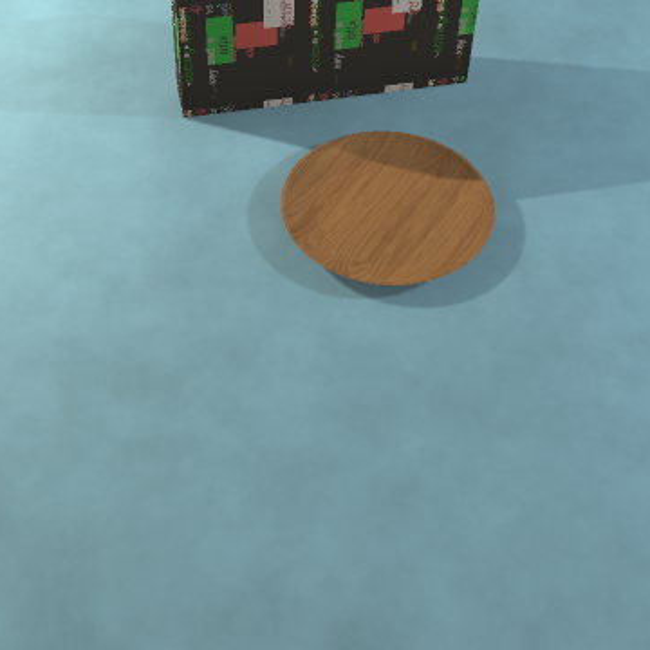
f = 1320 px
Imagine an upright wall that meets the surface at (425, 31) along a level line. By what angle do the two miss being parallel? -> 0 deg
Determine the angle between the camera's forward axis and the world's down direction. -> 39 deg
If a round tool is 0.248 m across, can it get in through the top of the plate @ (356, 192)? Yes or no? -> no
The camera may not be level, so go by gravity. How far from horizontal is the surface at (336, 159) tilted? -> 18 deg
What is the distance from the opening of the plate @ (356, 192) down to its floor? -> 0.008 m
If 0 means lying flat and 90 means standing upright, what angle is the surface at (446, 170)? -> 18 deg
